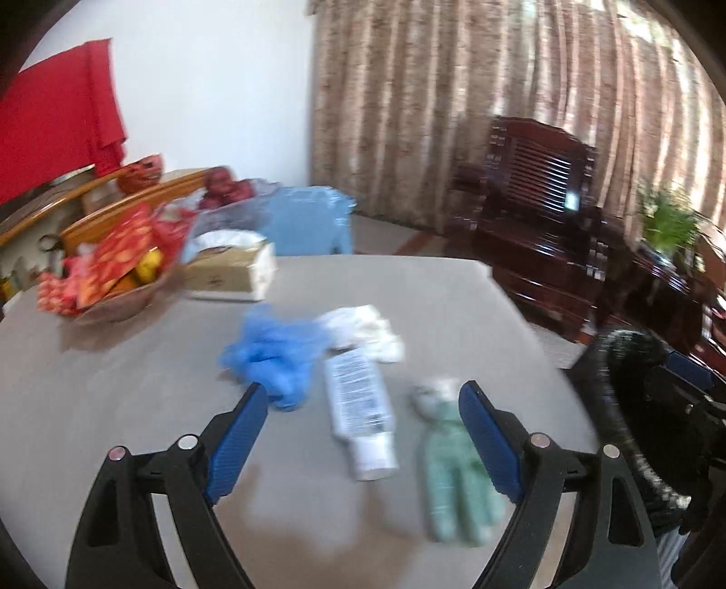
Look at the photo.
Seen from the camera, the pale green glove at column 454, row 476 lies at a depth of 16.5 cm.
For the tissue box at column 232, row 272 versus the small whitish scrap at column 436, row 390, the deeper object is the tissue box.
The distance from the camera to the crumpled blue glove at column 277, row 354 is 23.4 cm.
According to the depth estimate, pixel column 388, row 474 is 18.0 cm from the camera.
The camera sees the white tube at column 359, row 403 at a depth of 23.1 cm.
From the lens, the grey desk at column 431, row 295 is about 38.9 cm away.
